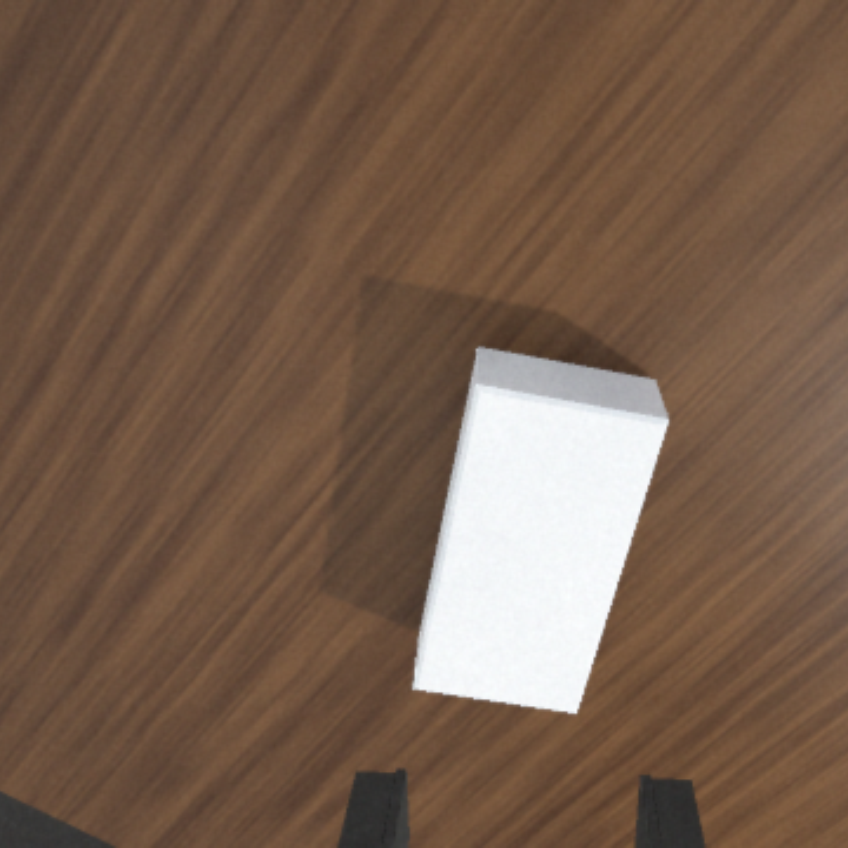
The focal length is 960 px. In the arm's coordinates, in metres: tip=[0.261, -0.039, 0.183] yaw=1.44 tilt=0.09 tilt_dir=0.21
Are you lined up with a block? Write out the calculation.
Block: at (535, 528)
Spot straight below the gripper: (515, 492)
Offset right in the image ≈ 0.005 m
Offset up in the image ≈ -0.010 m
Image right, in the arm's axes = (cos(yaw), sin(yaw)) = (cos(1.44), sin(1.44)) = (0.130, 0.991)
Image up, in the arm's axes = (-sin(yaw), cos(yaw)) = (-0.991, 0.130)
Move = offset right × image right + offset up × image up = 0.005 × (0.130, 0.991) + (-0.010) × (-0.991, 0.130) = (0.011, 0.004) m
Target = tip + move = (0.261, -0.039) + (0.011, 0.004) = (0.272, -0.035) m
Distance to move = √(0.011² + 0.004²) = 0.012 m
Lined up (within 0.02 m)? 0.012 < 0.02, so yes
